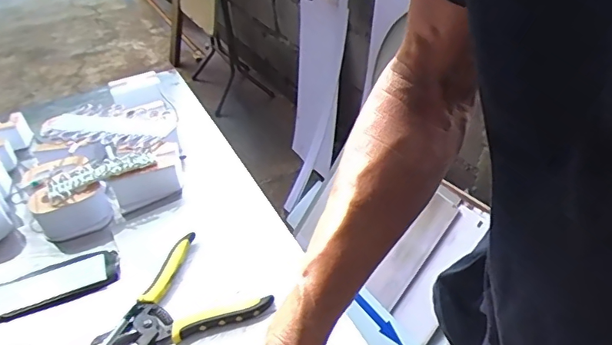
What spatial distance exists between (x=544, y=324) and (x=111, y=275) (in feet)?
1.469

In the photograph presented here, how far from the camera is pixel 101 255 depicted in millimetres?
562

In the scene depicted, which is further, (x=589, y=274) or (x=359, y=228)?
(x=359, y=228)

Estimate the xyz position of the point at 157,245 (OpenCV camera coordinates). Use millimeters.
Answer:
(-198, 97, 645)

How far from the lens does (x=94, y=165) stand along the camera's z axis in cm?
62.4

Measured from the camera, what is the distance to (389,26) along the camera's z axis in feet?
4.570

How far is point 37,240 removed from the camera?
1.997 feet

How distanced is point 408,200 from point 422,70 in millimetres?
98

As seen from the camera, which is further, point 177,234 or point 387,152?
point 177,234

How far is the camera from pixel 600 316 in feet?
0.779

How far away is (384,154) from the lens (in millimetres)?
366

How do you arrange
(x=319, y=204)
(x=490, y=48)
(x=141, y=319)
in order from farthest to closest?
(x=319, y=204) → (x=141, y=319) → (x=490, y=48)

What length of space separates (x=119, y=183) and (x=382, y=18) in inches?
39.62

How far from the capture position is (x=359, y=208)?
14.05 inches

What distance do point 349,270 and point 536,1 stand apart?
8.17 inches

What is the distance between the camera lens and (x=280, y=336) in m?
0.332

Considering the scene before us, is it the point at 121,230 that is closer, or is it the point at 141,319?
the point at 141,319

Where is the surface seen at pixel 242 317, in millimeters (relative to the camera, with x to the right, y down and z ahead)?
(-62, 143, 476)

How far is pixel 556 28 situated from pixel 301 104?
1850 mm

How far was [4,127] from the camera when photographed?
29.86 inches

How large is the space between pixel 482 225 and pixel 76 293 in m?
0.963

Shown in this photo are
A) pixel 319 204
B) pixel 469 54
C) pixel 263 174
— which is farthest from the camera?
pixel 263 174

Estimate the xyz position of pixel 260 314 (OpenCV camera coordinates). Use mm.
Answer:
(-45, 141, 481)
